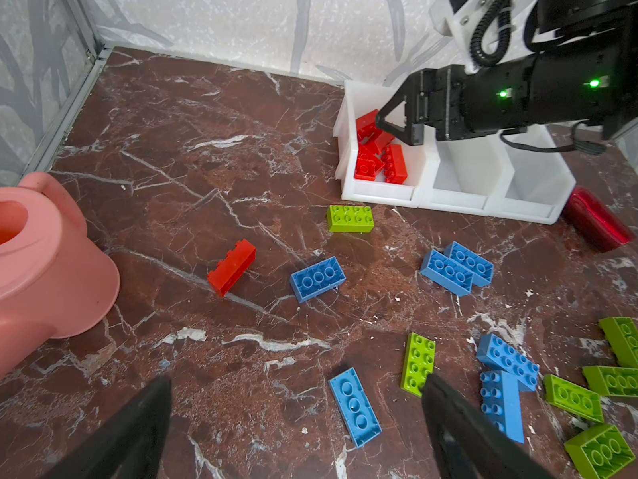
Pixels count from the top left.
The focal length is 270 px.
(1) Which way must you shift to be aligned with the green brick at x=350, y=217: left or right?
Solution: Right.
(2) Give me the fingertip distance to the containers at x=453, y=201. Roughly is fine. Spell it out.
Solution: Four hundred ten millimetres.
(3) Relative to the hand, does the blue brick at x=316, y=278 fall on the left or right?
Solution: Right.
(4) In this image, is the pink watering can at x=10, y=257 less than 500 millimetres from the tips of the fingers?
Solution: Yes.
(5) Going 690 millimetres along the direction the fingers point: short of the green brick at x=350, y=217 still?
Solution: No.
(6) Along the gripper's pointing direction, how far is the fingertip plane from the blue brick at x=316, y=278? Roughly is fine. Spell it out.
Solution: Two hundred twenty-six millimetres.
